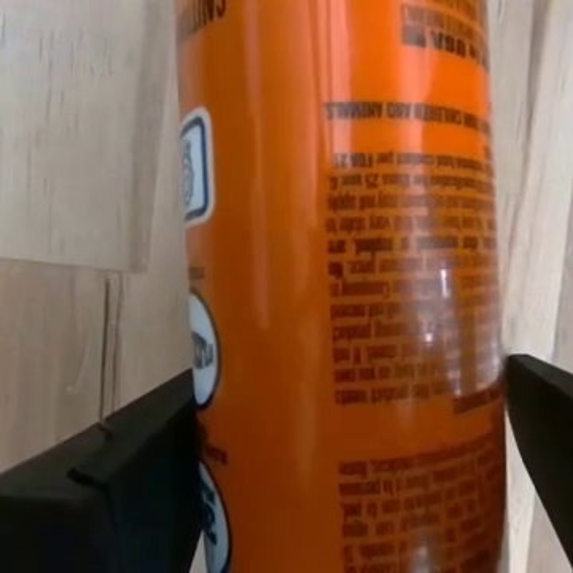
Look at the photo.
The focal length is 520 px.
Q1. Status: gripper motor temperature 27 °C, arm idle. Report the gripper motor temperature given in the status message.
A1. 27 °C

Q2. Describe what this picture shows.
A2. An orange cylindrical container with upside-down printed text sits between two black gripper fingers, over a pale wood-look surface.

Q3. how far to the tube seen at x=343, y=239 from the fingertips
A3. 4.6 centimeters

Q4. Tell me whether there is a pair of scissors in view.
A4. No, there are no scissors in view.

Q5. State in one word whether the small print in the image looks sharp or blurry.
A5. Blurry

